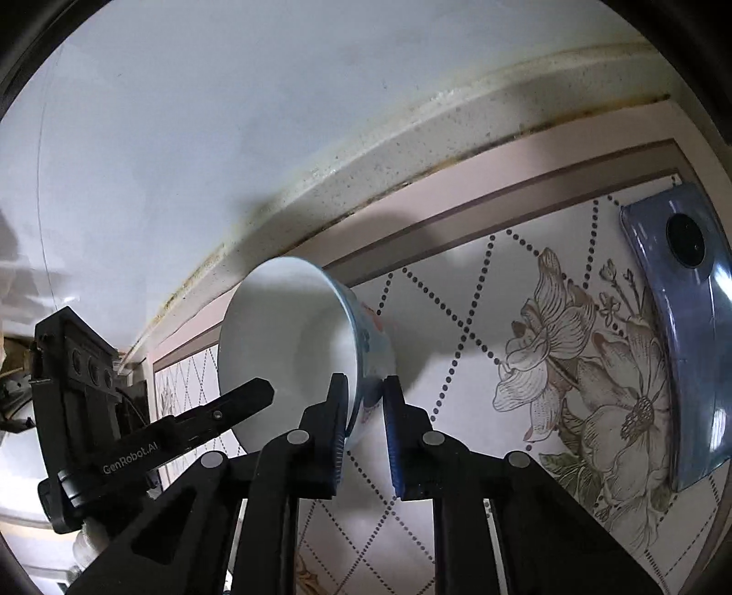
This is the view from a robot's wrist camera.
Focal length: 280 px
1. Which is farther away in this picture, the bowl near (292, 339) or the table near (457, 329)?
the bowl
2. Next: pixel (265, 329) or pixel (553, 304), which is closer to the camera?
pixel (553, 304)
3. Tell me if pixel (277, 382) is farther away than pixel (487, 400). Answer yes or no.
yes
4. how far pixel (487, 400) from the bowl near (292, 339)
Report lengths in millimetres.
128 millimeters
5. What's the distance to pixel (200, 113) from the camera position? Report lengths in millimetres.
98 millimeters
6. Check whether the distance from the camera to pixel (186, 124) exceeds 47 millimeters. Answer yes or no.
yes
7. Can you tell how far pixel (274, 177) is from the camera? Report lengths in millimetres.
165 millimeters
